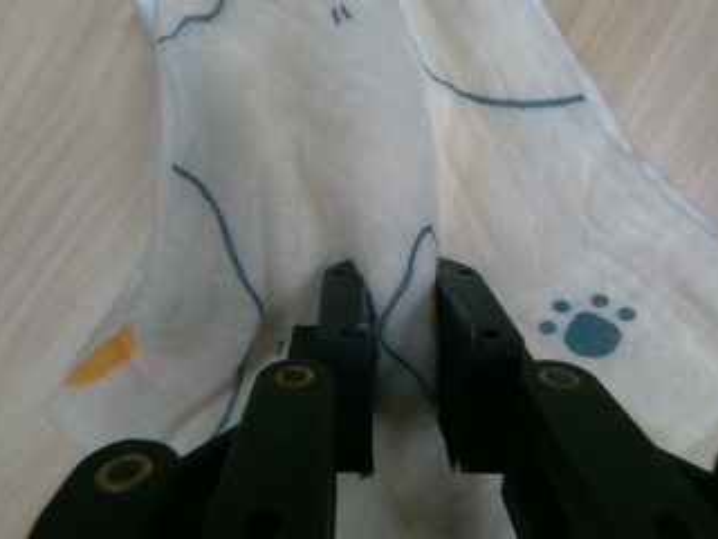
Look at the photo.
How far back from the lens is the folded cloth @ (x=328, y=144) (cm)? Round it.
10

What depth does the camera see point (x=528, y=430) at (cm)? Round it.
7

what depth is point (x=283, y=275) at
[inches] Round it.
4

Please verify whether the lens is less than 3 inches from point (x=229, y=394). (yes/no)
no

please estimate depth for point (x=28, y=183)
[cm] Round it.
12

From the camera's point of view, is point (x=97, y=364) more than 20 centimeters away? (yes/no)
no

